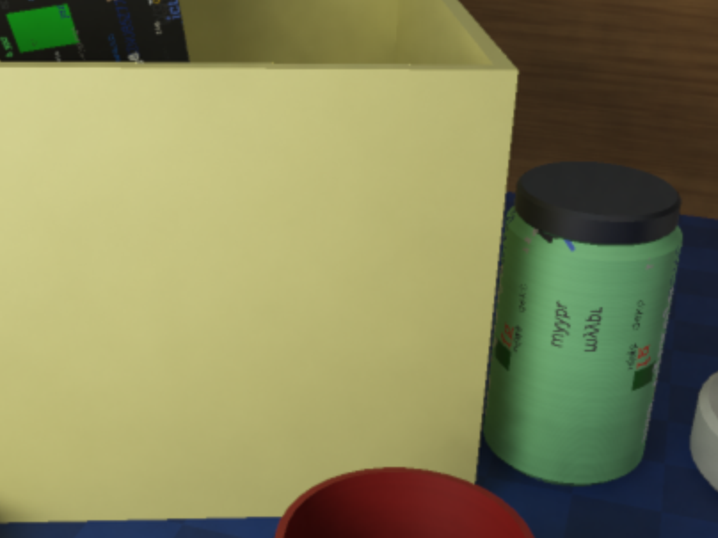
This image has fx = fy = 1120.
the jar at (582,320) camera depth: 52.6 cm
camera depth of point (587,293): 52.0 cm
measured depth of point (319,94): 45.2 cm
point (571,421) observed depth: 54.9 cm
